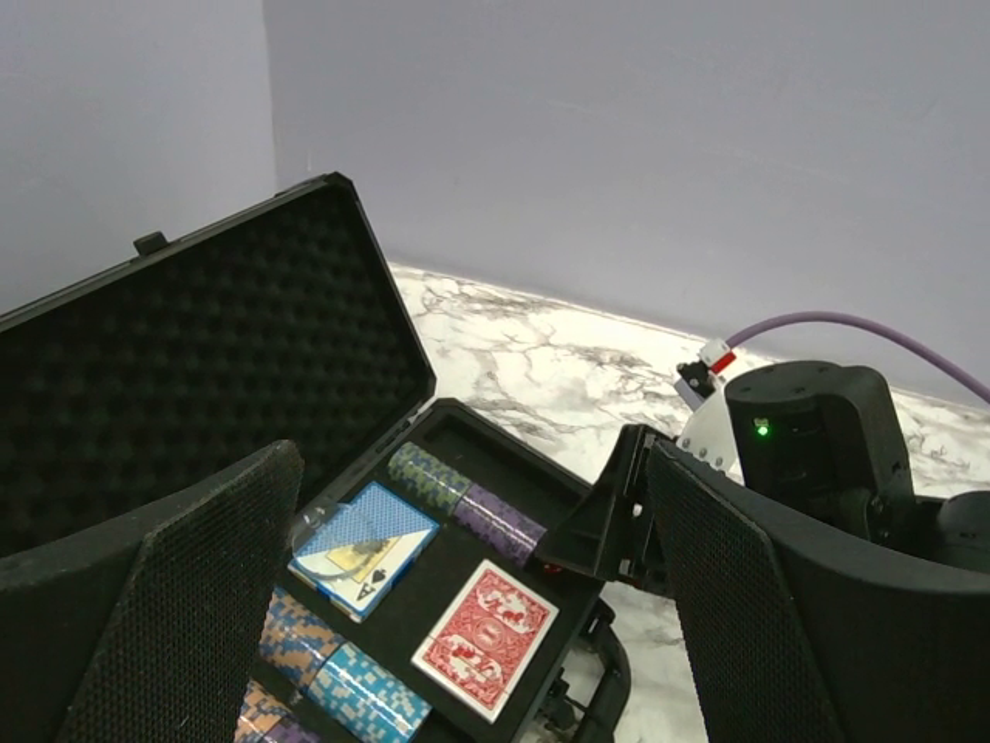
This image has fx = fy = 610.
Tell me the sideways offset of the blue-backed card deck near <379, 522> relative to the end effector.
left: 8.3 cm
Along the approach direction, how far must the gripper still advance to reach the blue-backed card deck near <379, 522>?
about 12.7 cm
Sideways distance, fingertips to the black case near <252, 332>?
left: 17.4 cm
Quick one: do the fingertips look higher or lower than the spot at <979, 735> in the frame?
higher
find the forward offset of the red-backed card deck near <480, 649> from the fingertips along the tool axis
about 4.0 cm
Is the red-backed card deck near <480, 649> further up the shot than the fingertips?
no
